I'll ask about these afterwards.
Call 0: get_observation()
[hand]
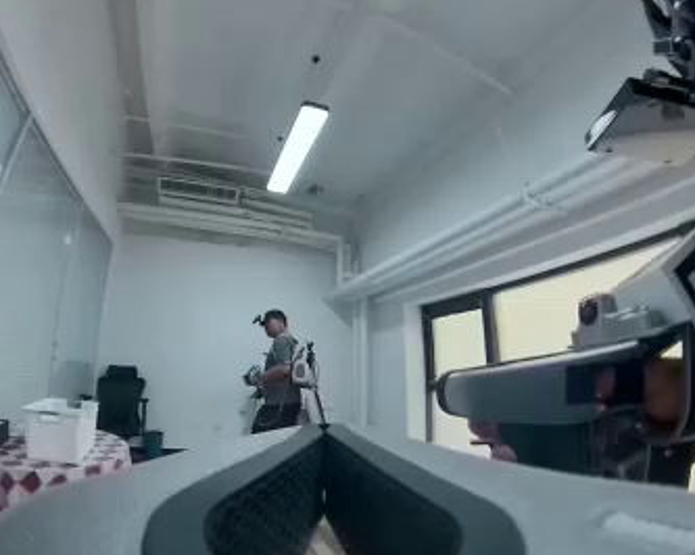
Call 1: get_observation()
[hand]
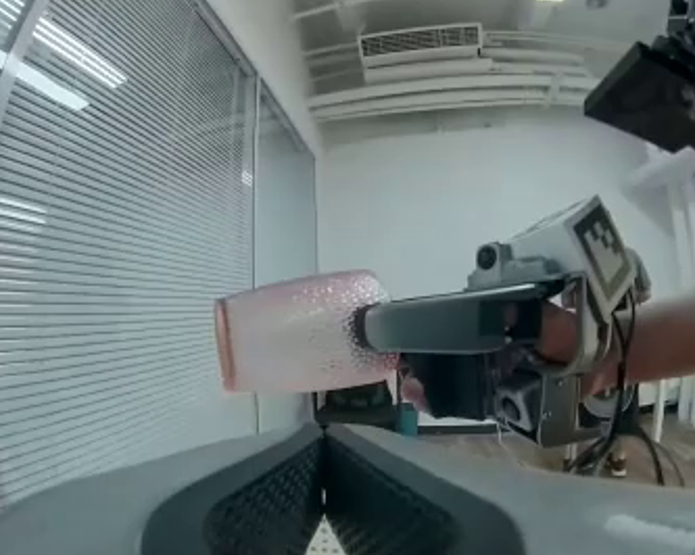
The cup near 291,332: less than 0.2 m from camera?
yes
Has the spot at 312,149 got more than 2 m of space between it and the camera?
yes
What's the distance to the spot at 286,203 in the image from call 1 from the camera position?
Close to 1.87 m.
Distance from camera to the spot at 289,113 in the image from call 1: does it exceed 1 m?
yes
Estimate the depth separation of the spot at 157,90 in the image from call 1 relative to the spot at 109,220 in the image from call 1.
0.14 m.
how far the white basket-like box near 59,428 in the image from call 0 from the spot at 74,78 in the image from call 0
Straight line: 2.14 m.
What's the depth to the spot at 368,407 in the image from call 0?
The depth is 3.78 m.
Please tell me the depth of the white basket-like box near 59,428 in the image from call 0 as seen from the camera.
It's about 0.89 m away.
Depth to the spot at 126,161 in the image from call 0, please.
Estimated at 2.98 m.
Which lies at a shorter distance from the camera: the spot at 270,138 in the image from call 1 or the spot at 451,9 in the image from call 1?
The spot at 270,138 in the image from call 1, by the look of it.
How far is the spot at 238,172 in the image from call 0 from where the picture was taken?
It's 3.58 m away.
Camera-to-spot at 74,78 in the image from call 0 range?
1.46 m.
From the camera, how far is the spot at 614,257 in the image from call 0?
Roughly 1.94 m from the viewpoint.
